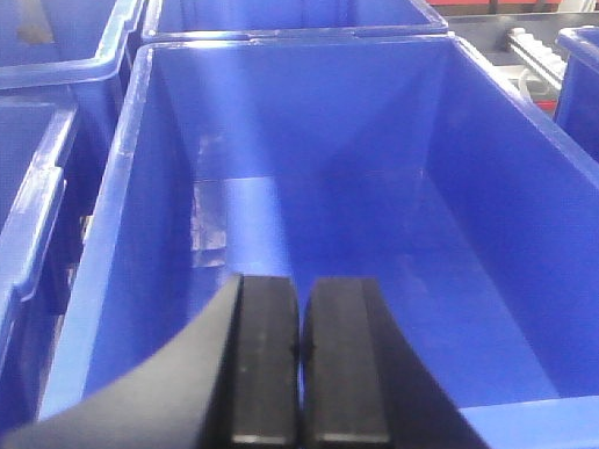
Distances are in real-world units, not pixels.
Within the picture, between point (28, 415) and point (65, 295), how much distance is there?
0.348 ft

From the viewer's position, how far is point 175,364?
8.5 centimetres

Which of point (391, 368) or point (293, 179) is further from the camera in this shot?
point (293, 179)

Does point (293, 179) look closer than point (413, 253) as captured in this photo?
No

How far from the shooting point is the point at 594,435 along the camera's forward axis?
0.25 m

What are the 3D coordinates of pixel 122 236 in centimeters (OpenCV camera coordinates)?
(-11.0, 0.7, 35.6)

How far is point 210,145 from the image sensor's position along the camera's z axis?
0.66m

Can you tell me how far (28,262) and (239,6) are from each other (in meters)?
0.82

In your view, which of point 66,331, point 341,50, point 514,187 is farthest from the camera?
point 341,50

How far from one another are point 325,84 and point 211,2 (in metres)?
0.49

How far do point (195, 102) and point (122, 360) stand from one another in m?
0.36

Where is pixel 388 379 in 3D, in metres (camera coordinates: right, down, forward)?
(0.013, 0.023, 0.088)

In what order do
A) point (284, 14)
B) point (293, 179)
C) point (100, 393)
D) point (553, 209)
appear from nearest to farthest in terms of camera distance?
1. point (100, 393)
2. point (553, 209)
3. point (293, 179)
4. point (284, 14)

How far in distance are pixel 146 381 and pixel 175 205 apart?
1.759 ft

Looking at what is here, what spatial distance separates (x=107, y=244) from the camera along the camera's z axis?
337 mm

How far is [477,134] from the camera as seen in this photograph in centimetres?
57.2

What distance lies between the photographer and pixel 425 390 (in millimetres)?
85

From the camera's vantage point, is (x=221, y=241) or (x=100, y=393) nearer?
(x=100, y=393)

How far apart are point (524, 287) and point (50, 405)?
389 mm

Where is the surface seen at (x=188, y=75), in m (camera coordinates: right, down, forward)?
(-0.120, -0.161, 0.609)

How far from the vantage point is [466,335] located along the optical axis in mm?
509

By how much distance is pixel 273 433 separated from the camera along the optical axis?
0.08 m

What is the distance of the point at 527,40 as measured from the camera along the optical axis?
3.532ft
